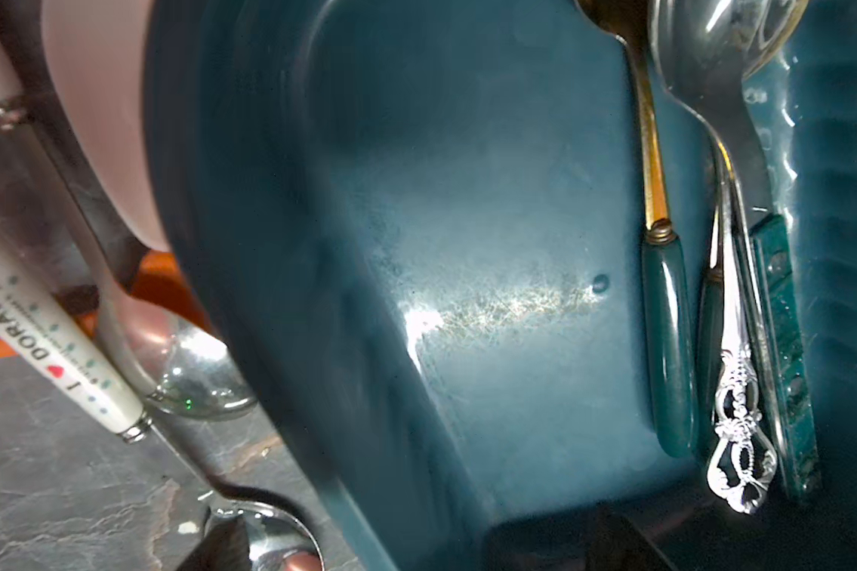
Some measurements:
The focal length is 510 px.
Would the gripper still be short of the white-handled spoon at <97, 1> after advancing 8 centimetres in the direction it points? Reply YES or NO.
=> NO
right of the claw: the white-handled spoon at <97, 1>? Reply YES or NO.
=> NO
